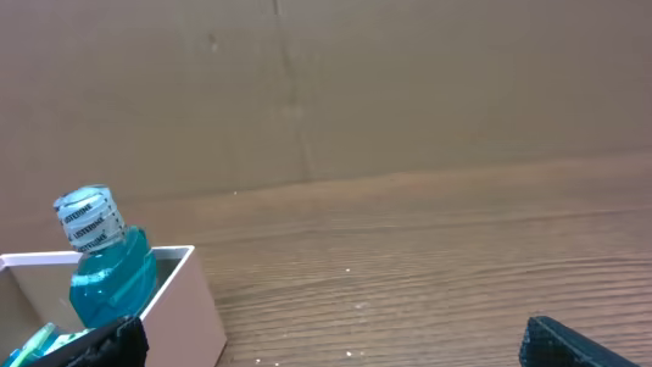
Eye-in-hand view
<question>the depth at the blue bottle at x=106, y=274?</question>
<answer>The camera is 9.3 inches from the blue bottle at x=106, y=274.</answer>
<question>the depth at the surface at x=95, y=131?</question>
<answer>The camera is 25.0 inches from the surface at x=95, y=131.</answer>
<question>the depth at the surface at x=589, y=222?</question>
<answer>The camera is 16.8 inches from the surface at x=589, y=222.</answer>
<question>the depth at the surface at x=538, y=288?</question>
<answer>The camera is 13.8 inches from the surface at x=538, y=288.</answer>
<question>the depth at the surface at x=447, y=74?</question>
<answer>The camera is 21.8 inches from the surface at x=447, y=74.</answer>
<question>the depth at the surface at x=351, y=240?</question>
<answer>The camera is 18.4 inches from the surface at x=351, y=240.</answer>
